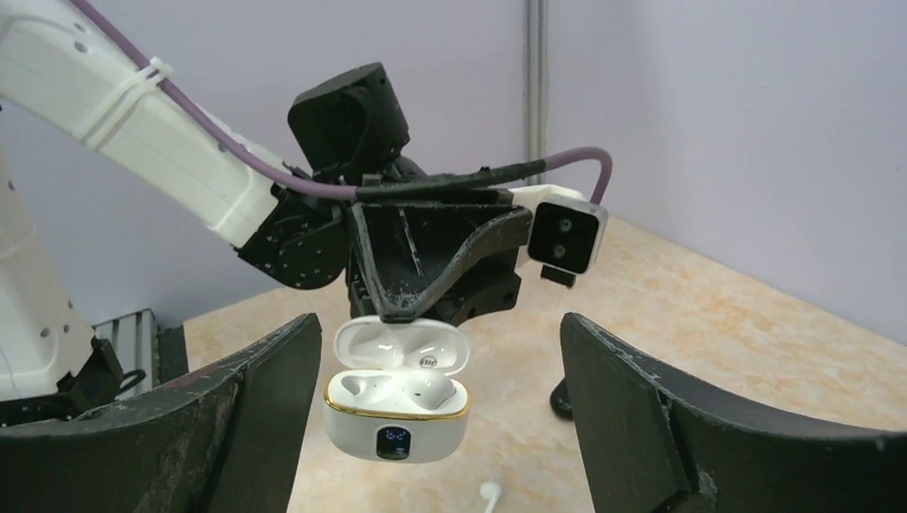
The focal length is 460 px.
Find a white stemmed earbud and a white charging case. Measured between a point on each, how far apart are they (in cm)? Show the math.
White stemmed earbud: pixel (429, 389), depth ≈ 16.9 cm
White charging case: pixel (382, 428), depth ≈ 16.1 cm
Difference in the image plane ≈ 2.0 cm
Depth difference = 16.9 − 16.1 = 0.8 cm
Total distance = √(difference in the image plane² + depth difference²) = √(2.0² + 0.8²) = 2.2 cm
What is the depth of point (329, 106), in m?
0.286
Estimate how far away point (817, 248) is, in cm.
56.2
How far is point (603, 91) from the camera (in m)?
0.764
